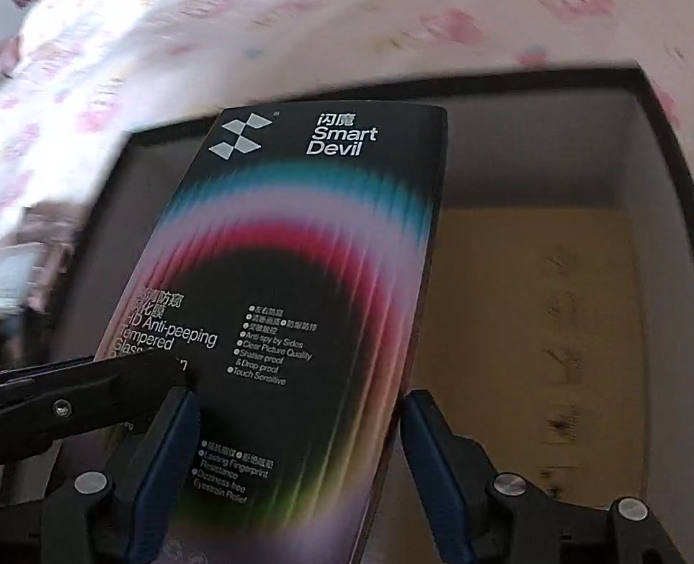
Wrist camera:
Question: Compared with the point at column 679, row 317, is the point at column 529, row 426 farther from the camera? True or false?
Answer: True.

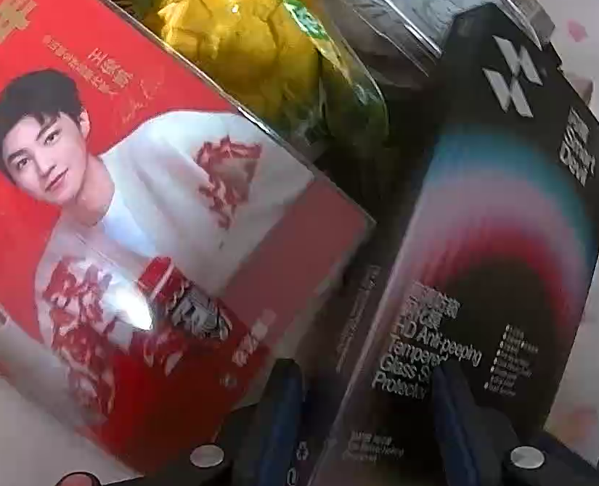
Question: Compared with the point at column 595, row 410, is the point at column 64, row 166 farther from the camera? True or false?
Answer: False.

